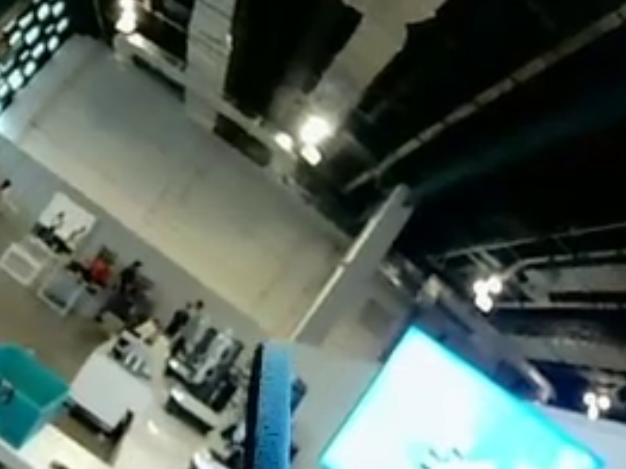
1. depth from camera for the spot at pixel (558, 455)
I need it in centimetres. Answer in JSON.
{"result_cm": 165.9}
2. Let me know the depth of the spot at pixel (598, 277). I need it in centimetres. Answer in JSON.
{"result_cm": 654.3}
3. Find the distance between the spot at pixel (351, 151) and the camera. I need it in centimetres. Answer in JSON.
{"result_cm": 846.9}
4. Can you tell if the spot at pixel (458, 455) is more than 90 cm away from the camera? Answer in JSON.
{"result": true}
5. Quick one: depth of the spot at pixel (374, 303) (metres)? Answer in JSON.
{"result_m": 8.576}
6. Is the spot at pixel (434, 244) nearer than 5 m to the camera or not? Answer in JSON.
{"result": false}
